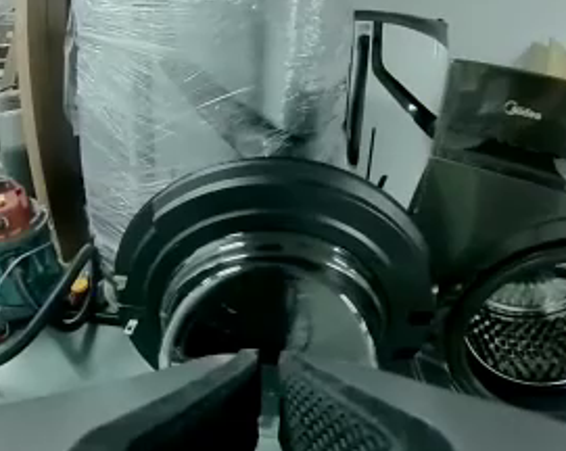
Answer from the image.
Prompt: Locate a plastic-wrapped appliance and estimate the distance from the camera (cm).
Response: (201, 80), 55 centimetres

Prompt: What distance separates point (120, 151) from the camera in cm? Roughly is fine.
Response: 67 centimetres.

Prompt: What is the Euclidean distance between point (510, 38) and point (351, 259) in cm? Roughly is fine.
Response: 169 centimetres.

